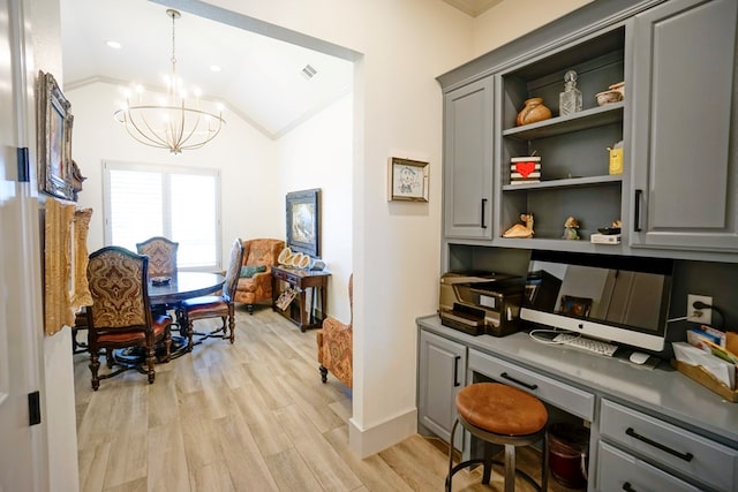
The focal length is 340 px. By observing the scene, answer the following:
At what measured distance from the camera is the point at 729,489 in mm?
1126

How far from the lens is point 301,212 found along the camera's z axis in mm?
5469

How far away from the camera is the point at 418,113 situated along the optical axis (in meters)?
2.30

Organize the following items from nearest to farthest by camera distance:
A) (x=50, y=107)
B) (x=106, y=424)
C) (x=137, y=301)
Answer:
1. (x=50, y=107)
2. (x=106, y=424)
3. (x=137, y=301)

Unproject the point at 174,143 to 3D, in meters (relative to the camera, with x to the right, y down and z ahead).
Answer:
(-2.23, -1.18, 3.87)

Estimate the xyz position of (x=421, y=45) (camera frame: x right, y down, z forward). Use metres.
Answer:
(0.36, -1.37, 2.30)

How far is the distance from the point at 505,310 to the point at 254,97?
5.29 m

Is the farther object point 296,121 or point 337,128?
point 296,121

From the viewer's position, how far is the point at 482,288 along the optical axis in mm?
2152

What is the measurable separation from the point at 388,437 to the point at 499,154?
6.50ft

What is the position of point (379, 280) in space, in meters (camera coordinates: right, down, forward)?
(0.07, 0.23, 2.19)

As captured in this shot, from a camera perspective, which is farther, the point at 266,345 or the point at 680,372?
the point at 266,345

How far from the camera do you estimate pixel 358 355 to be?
2.21 metres

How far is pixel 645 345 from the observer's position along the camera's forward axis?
1.63 meters

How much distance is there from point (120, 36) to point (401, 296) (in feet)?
15.8

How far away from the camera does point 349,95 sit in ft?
13.8

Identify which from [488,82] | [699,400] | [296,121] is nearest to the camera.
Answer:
[699,400]

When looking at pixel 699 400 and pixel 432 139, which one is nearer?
pixel 699 400

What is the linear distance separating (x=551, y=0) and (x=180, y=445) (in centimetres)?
379

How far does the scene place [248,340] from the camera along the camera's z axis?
14.0 feet

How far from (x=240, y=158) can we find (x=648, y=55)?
20.0ft

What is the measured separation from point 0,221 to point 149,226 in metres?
5.56

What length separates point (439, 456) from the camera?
216 cm
